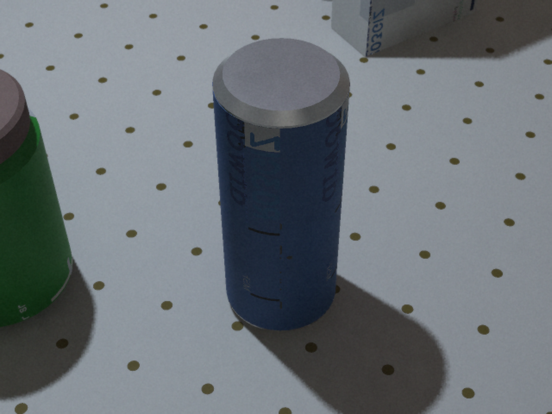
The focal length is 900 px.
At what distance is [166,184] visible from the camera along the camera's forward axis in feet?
1.616

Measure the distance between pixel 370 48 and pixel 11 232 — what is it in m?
0.277

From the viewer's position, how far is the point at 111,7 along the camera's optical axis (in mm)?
611

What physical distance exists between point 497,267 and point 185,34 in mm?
263

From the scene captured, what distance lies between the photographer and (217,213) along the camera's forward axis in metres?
0.477

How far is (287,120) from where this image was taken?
32.8 cm

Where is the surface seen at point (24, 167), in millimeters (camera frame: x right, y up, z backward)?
(-104, 16, -371)

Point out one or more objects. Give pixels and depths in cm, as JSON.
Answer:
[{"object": "can", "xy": [280, 178], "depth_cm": 34.7}]

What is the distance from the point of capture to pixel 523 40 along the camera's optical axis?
0.583 meters

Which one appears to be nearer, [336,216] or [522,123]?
[336,216]

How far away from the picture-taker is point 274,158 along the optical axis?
0.339 m

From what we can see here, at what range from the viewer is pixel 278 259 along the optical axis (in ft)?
1.251

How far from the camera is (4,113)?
14.31 inches

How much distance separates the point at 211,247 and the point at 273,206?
10.9cm

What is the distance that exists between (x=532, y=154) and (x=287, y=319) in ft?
0.616

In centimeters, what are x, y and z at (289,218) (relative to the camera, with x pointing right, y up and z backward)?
(0.5, -0.5, -36.3)

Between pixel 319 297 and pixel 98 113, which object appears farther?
pixel 98 113

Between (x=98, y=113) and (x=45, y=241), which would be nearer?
(x=45, y=241)
